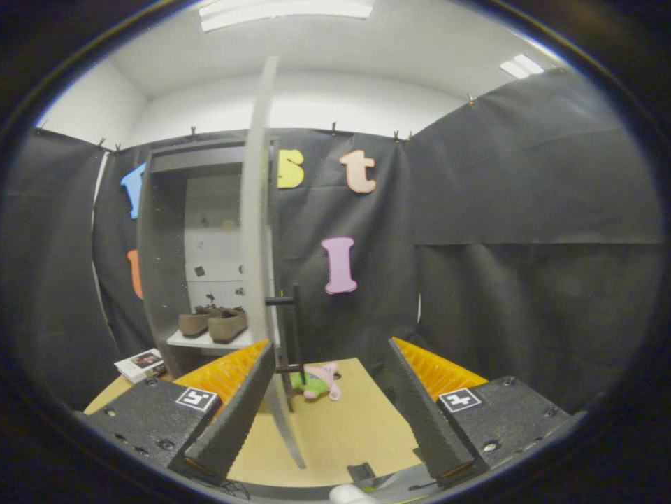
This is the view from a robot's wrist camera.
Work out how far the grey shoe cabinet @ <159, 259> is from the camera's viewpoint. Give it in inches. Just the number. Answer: 21.4
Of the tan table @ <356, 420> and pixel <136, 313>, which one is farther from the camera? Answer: pixel <136, 313>
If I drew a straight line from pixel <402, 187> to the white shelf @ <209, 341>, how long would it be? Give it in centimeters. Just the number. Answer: 120.6
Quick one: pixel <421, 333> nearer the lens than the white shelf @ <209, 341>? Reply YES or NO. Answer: NO
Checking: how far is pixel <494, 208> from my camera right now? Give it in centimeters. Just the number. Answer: 70.9
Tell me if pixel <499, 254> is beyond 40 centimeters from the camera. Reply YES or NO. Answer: YES
